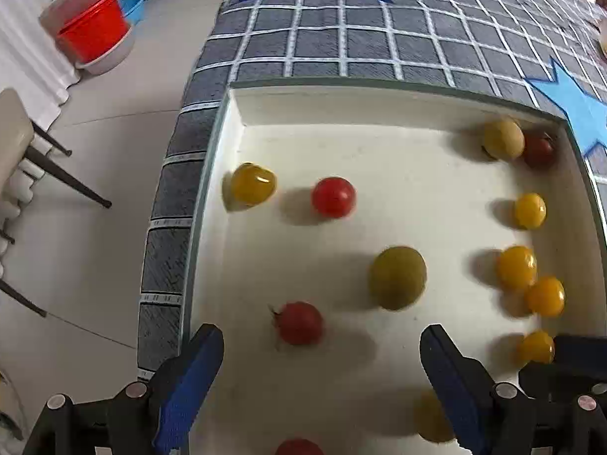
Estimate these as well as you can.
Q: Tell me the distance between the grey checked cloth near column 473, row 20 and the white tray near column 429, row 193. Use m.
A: Approximately 0.217 m
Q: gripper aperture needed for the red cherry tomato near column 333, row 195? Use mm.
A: Approximately 20 mm
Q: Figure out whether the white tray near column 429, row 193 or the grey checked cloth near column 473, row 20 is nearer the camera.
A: The white tray
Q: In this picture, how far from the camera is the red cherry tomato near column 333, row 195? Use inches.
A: Approximately 5.4 in
